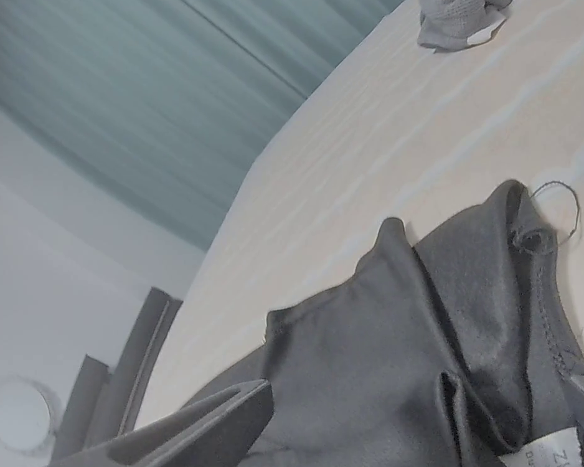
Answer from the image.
How far does the camera sit from point <512, 336>? Tell me briefly.
Somewhere near 9.0 centimetres.
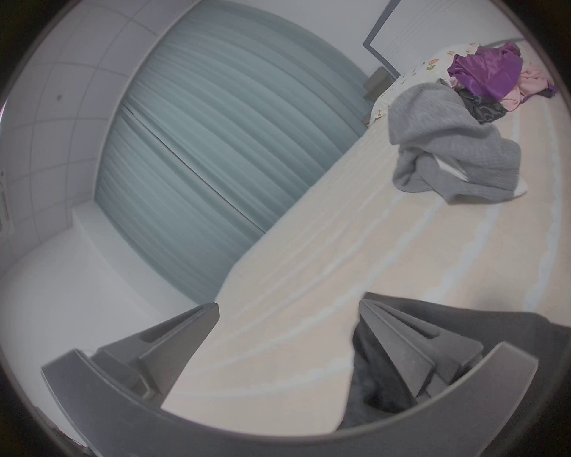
How far does the camera sit from point <356, 194>? Tell me briefly.
Somewhere near 36.5 centimetres.
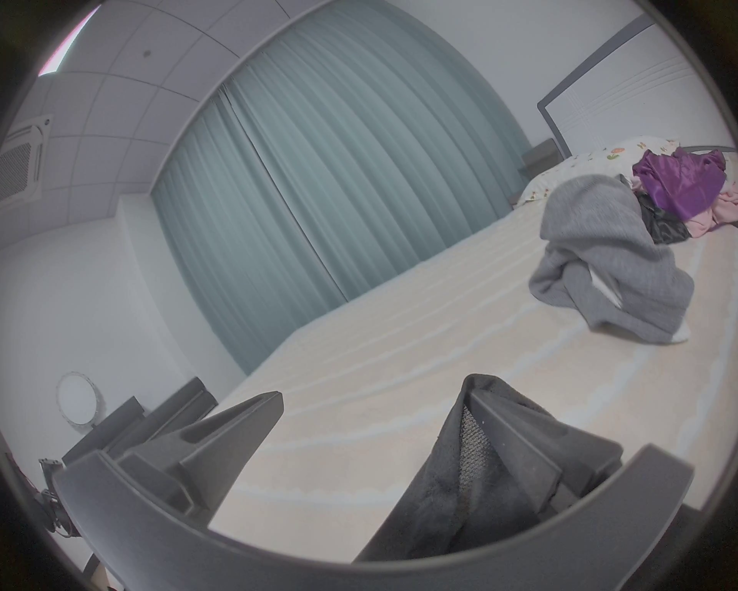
How far does the camera sit from point <388, 181>? Tell me briefly.
Somewhere near 116.1 centimetres.
